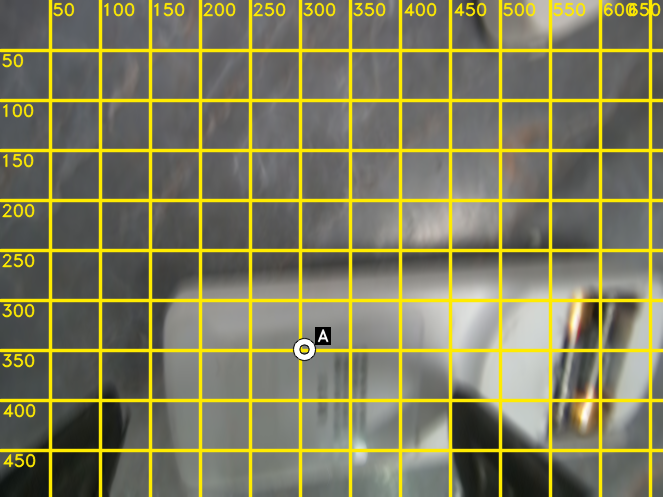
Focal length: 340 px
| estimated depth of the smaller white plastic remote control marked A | 8.6 cm |
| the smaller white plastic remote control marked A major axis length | 14.6 cm |
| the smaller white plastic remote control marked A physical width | 5.5 cm |
